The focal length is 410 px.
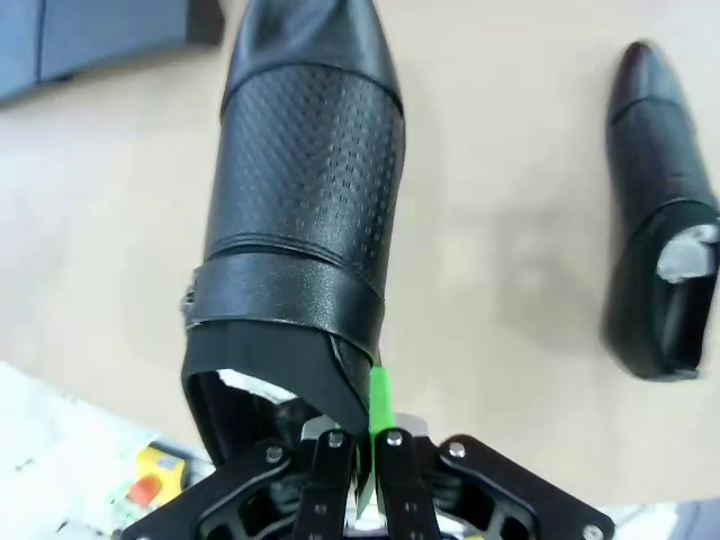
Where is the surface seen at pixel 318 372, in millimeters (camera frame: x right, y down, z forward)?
(-11, 26, 110)

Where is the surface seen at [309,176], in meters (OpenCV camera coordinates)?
(-0.015, -0.031, 0.123)

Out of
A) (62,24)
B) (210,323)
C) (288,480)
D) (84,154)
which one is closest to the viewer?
(288,480)

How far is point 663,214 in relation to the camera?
0.204m

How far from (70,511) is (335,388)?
2.025 ft

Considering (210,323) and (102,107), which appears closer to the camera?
(210,323)

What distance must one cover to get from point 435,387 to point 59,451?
0.597m

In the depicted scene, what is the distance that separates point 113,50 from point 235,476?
15.04 inches

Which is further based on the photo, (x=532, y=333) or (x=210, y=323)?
(x=532, y=333)

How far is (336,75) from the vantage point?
13.1 cm

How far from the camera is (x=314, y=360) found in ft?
0.363

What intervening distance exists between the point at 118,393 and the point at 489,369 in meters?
0.387

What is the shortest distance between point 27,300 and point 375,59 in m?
0.532

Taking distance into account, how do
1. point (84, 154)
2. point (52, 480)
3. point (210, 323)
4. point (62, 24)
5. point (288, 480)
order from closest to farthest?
1. point (288, 480)
2. point (210, 323)
3. point (62, 24)
4. point (84, 154)
5. point (52, 480)

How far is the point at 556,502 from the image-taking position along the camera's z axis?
7.7 cm

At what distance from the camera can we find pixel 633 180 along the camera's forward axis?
0.783 feet

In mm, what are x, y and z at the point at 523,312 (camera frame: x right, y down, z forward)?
(131, 27, 309)

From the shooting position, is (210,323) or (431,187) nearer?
(210,323)

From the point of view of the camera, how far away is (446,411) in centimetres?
32.8

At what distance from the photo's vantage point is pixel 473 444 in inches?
3.93

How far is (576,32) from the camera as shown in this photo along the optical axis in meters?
0.275

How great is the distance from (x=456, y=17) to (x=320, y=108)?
0.833 ft

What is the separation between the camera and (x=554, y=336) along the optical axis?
1.005ft
